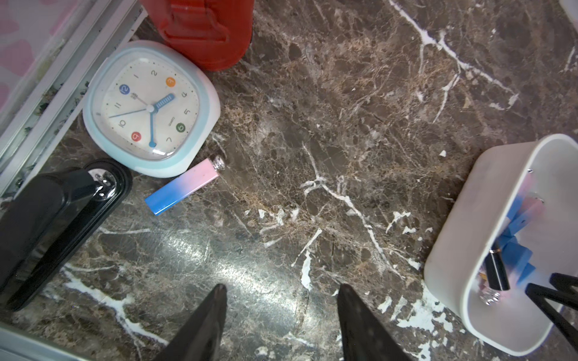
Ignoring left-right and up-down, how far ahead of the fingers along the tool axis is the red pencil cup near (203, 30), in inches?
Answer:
Roughly 4.0 inches.
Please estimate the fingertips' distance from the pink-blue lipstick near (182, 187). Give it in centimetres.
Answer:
Distance is 14.5 centimetres.
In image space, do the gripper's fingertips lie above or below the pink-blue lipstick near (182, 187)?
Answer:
The gripper's fingertips appear below the pink-blue lipstick near (182, 187) in the picture.
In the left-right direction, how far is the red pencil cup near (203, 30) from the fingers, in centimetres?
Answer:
5.3 centimetres left, more or less.
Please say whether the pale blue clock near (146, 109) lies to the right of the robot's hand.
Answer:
No
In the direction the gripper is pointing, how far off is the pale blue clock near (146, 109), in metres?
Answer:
Around 0.114 metres to go.
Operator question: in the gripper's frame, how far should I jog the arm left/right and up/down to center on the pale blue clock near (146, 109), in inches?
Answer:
You'd move 4.5 inches left and 2.4 inches up.
